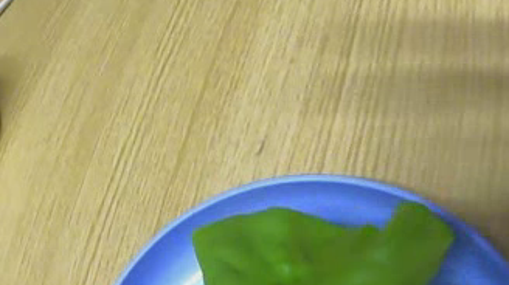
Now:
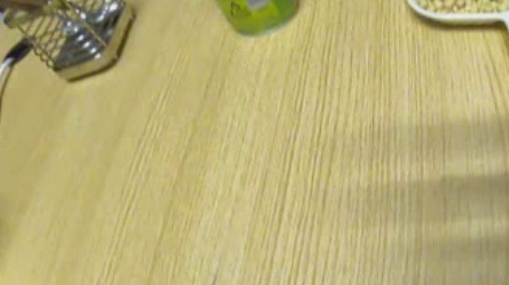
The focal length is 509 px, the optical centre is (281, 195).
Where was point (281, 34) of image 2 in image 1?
out of view
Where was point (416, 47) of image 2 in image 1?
out of view
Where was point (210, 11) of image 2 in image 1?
out of view
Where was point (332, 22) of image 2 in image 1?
out of view
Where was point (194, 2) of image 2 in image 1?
out of view
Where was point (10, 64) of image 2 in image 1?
out of view
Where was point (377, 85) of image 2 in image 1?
out of view
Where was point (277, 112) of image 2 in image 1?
out of view
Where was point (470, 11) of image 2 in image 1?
out of view
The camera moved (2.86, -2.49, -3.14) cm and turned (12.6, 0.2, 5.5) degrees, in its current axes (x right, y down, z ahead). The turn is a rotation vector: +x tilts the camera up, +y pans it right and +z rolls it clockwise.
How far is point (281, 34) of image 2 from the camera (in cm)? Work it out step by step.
In image 1: out of view, so can't triangulate
Depth ≈ 39.6 cm
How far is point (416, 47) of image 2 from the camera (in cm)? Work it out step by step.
In image 1: out of view, so can't triangulate
Depth ≈ 33.5 cm
